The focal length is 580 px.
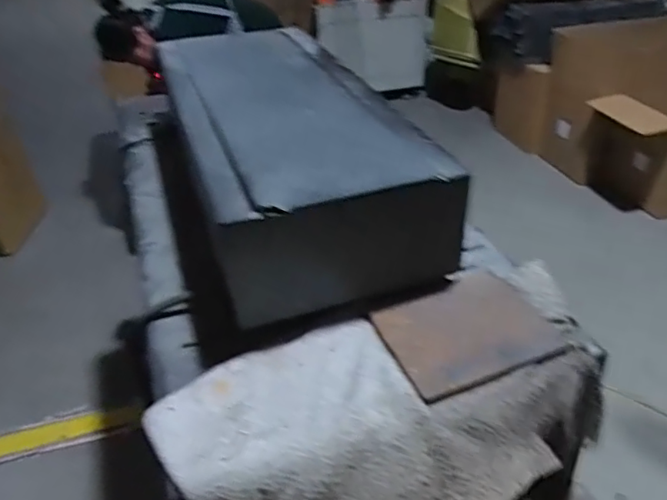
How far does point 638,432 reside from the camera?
173.9 centimetres

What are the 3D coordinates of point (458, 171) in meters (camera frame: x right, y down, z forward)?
(0.165, -0.103, 0.751)

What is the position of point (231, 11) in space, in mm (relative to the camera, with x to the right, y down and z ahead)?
(-451, -1066, 2623)

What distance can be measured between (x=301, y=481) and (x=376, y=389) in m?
0.13

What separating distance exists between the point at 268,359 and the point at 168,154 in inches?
23.01

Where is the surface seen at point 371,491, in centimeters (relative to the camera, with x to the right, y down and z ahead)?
(4.2, 26.1, 62.4)

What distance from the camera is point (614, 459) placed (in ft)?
5.72

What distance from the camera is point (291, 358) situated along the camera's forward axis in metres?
0.73

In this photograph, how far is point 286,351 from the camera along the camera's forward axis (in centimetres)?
74.2

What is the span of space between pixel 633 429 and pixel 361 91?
1.44m

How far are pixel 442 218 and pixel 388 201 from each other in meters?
0.09

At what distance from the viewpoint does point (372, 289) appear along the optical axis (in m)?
0.80

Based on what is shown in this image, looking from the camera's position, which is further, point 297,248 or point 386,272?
point 386,272

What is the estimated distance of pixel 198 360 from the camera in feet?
2.47

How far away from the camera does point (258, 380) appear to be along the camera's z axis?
0.71 metres

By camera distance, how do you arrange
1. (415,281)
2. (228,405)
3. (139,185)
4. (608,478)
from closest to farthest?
1. (228,405)
2. (415,281)
3. (139,185)
4. (608,478)

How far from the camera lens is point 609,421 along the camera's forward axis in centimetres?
179.9

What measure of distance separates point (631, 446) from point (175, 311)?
155.8 centimetres

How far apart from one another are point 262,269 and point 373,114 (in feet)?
1.09

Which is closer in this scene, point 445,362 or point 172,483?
point 172,483

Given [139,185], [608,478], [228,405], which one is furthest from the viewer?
[608,478]

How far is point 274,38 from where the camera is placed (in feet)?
4.24

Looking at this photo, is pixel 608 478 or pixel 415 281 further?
pixel 608 478
